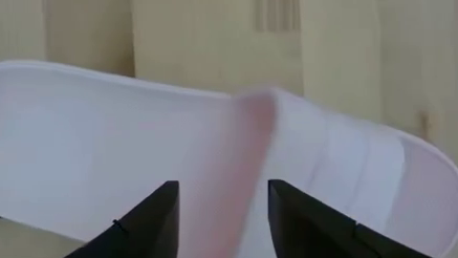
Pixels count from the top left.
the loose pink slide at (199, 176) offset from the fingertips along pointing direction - 0.053 metres
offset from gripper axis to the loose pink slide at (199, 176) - left by 0.006 metres, then down by 0.021 metres
